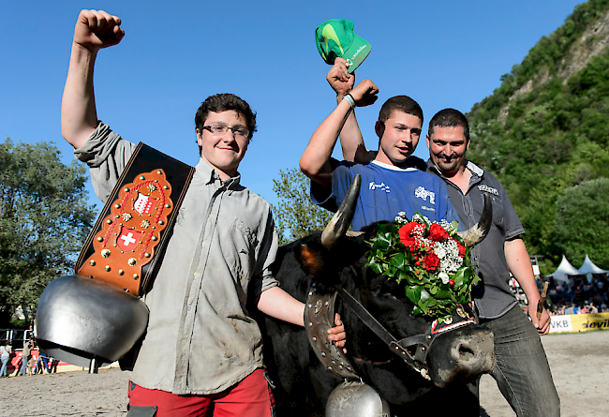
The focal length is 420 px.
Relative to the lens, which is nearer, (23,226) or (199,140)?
(199,140)

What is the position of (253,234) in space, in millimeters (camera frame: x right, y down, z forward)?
(-306, 157, 2500)

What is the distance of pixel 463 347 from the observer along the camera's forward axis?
2061mm

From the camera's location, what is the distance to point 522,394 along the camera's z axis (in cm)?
323

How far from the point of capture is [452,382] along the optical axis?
6.66ft

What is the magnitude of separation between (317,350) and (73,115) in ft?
6.24

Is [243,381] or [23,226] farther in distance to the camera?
[23,226]

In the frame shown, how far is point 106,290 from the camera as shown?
201 centimetres

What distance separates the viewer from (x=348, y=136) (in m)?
3.60

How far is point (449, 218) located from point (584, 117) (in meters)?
91.9

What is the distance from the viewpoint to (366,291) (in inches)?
99.3

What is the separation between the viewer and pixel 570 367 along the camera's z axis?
10711 millimetres

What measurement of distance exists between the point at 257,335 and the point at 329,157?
3.98ft

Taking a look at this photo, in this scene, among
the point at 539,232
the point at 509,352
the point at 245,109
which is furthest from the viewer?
the point at 539,232

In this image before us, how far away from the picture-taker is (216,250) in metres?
2.26

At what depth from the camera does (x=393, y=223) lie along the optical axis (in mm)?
2613

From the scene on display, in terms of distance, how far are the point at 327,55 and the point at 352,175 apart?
114cm

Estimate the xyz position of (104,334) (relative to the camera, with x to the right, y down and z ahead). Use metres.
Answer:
(-0.92, 0.58, 1.92)

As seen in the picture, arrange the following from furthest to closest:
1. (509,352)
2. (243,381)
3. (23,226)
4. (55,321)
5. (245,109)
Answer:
(23,226)
(509,352)
(245,109)
(243,381)
(55,321)

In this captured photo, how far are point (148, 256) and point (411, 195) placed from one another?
5.93 ft

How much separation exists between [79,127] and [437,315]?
216 cm

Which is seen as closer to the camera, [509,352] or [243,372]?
[243,372]

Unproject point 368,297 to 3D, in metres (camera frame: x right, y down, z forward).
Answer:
(0.39, 0.54, 2.51)
